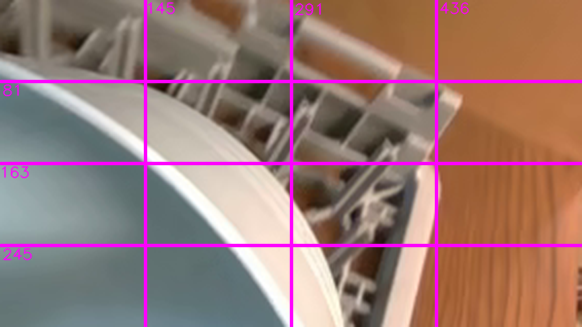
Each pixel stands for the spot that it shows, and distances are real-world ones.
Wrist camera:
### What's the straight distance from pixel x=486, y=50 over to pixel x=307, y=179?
7.3 in

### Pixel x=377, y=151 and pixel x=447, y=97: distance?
2.1 in

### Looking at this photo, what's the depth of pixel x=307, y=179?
16.1 in

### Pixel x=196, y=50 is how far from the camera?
15.0 in

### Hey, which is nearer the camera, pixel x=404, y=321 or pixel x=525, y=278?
pixel x=404, y=321

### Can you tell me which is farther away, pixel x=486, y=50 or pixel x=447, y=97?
pixel x=486, y=50

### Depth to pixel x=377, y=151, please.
16.6 in

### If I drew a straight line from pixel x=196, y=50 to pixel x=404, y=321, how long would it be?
7.5 in

